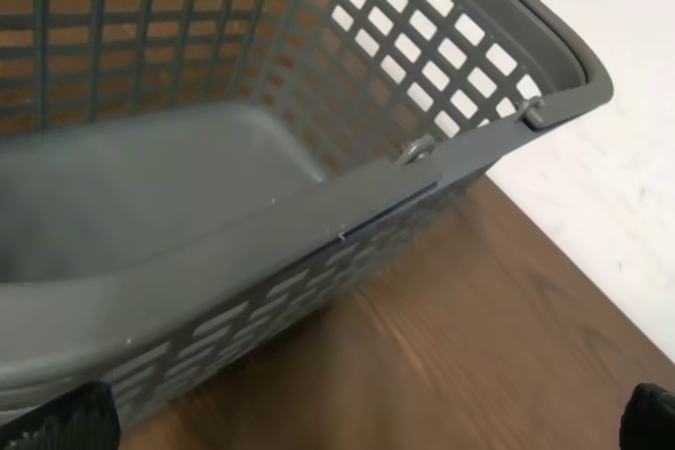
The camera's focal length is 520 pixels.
Along the tool axis, the grey basket near (377, 45) sits beyond the tool tip by 15.9 in.
Aligning the claw with the grey basket near (377, 45) in the gripper frame takes 0.2 in right and 0.7 in up.
